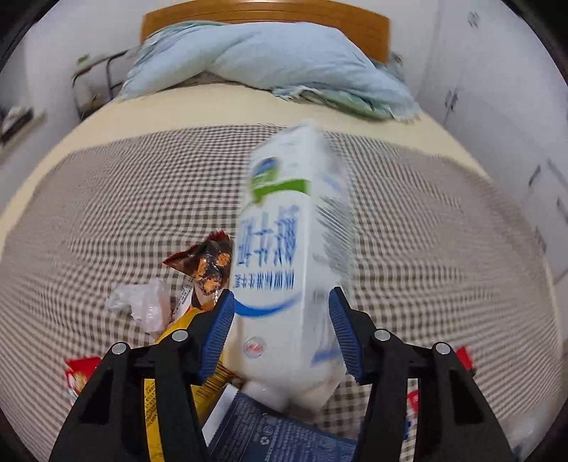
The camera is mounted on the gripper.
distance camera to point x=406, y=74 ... 43.3 inches
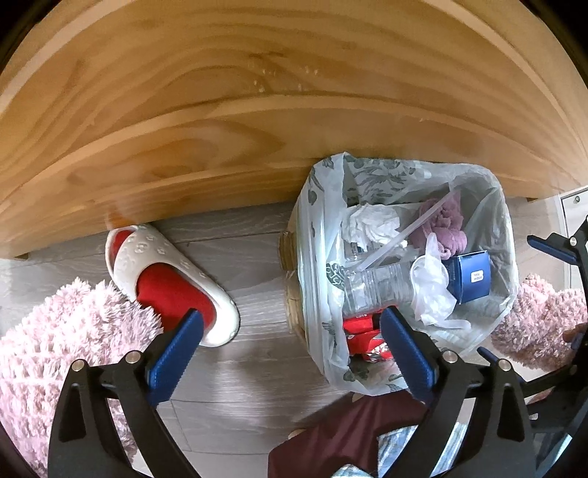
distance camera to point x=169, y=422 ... 11.6 inches
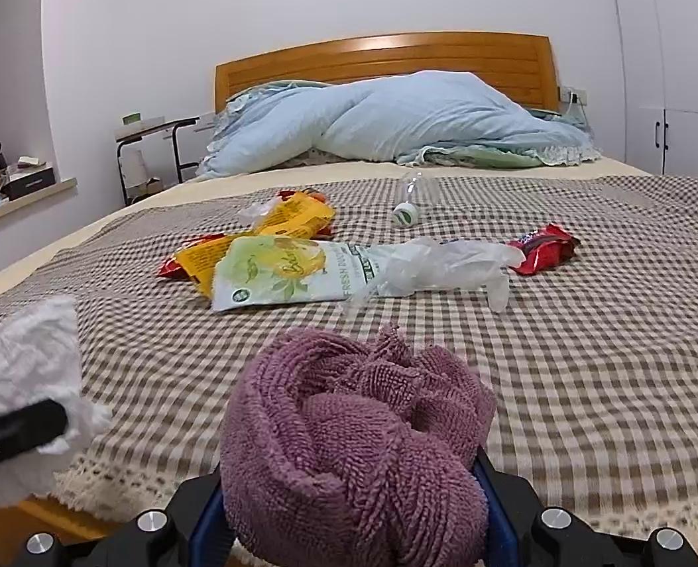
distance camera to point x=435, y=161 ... 43.4 inches
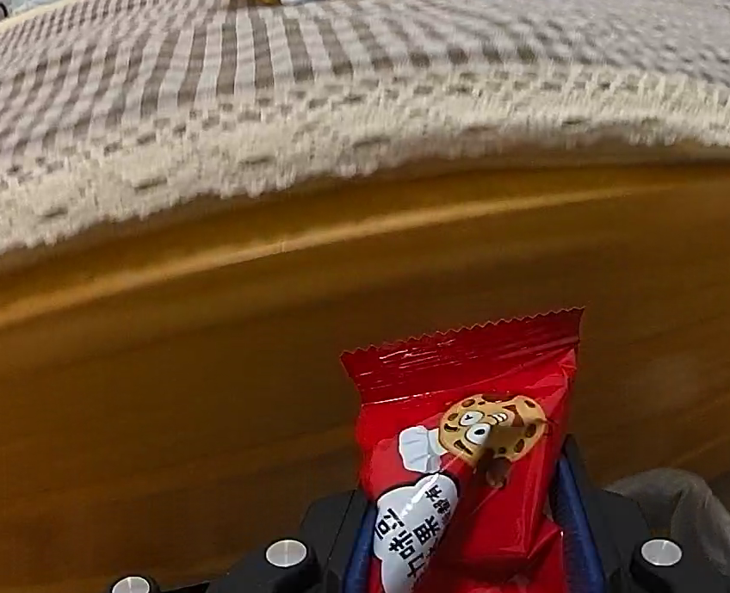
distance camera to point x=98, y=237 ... 5.4 inches
